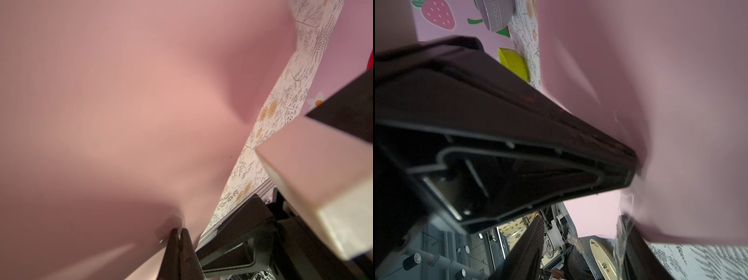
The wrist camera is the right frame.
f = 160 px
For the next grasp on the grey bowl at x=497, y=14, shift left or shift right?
I'd say left.
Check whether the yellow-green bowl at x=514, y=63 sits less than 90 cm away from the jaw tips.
yes
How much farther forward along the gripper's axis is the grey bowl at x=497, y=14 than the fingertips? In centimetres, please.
The grey bowl at x=497, y=14: 32.6 cm.
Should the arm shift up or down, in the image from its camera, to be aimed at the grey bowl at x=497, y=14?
I'd say up.
